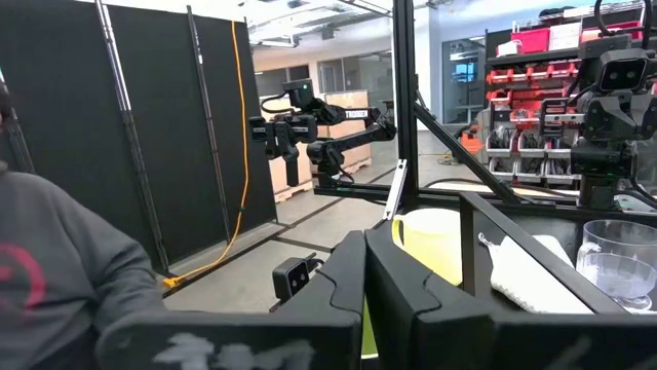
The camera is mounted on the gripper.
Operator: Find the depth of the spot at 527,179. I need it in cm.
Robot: Roughly 198 cm.
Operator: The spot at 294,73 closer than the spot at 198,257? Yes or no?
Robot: No.
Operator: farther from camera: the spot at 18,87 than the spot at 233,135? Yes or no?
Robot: No.
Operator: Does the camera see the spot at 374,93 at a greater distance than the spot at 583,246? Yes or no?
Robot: Yes.
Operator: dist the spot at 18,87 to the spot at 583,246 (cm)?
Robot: Roughly 201 cm.
